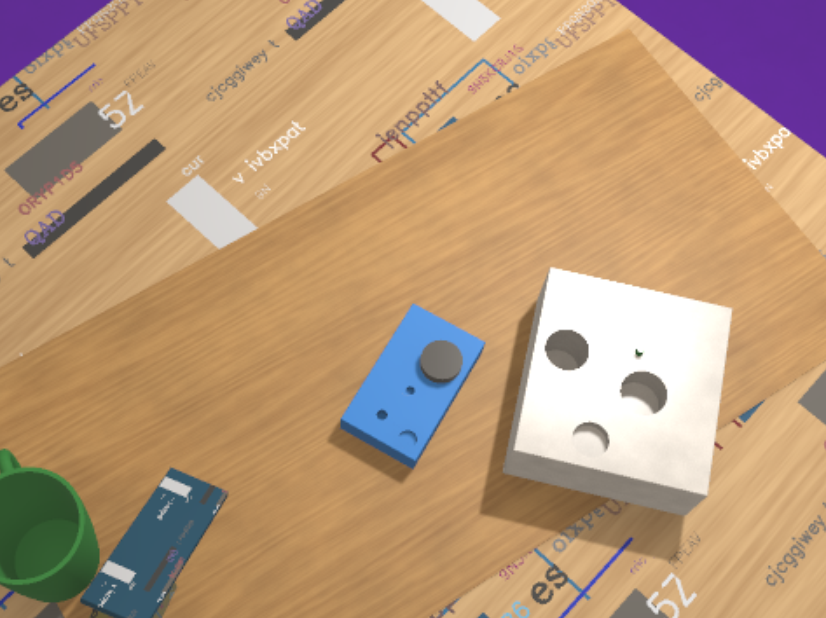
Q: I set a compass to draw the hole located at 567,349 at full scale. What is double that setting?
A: 0.035 m.
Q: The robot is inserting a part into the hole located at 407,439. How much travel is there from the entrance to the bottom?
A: 0.004 m.
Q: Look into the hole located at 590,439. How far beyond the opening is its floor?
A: 0.009 m.
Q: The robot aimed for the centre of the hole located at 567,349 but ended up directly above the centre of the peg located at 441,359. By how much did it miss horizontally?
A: 0.095 m.
